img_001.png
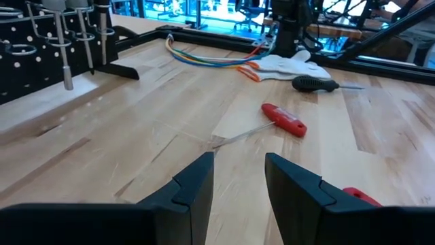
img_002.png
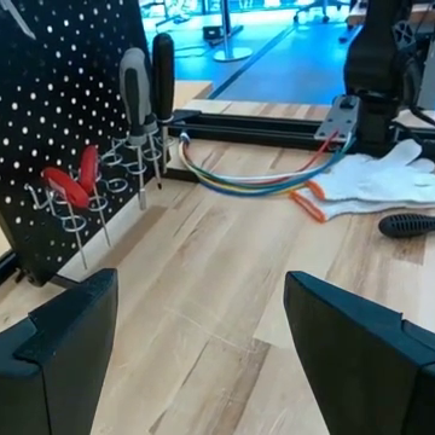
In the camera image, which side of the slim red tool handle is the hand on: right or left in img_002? right
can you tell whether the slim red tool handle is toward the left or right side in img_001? right
